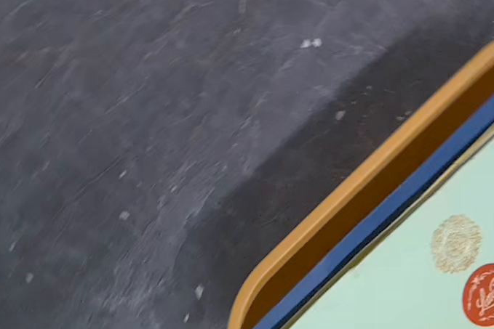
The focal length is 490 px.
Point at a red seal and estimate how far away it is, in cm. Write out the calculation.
Location: (487, 299)
Endpoints: (489, 263), (489, 326)
Size in the image = 326 - 263 = 63 px
Actual size: about 2.9 cm
Depth = focal length * actual size / size in the image = 490 * 2.9 / 63 = 22.6 cm
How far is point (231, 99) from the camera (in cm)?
32.9
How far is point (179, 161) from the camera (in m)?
0.323
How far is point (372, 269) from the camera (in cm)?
22.0
